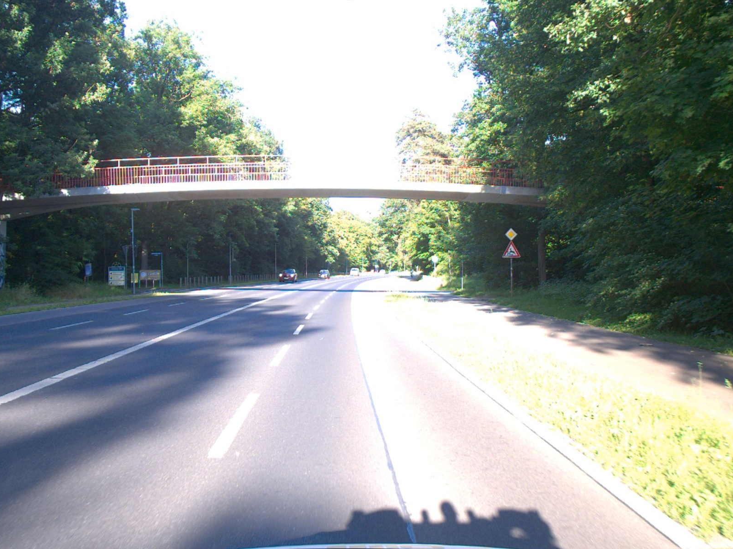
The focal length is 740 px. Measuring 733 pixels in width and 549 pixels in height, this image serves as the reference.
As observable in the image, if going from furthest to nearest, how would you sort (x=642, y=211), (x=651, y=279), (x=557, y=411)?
(x=642, y=211) → (x=651, y=279) → (x=557, y=411)

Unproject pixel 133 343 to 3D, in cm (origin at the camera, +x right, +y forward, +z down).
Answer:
(-480, 1511, 136)

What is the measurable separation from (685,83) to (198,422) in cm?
979

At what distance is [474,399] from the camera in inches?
362

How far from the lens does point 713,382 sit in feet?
33.8

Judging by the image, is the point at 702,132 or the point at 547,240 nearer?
the point at 702,132

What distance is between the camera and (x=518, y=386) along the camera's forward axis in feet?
32.9

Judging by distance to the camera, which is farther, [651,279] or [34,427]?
[651,279]

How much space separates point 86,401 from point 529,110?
1731 centimetres

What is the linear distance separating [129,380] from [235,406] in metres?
2.47

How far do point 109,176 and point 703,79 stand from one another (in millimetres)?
40508

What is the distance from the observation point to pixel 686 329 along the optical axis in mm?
17312

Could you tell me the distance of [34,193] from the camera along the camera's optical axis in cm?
3545

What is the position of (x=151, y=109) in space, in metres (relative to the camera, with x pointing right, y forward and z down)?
(-16.19, 55.14, -11.88)

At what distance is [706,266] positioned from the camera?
18186 mm

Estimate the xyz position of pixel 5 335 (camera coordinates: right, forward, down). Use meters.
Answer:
(-8.06, 16.28, 1.29)

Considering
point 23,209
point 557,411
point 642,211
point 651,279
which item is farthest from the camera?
point 23,209

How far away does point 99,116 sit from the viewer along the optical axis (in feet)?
148

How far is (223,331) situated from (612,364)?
9.78 meters

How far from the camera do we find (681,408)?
744 centimetres

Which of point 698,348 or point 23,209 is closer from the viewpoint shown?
point 698,348

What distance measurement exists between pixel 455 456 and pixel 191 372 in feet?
19.1

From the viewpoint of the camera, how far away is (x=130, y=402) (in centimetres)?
852
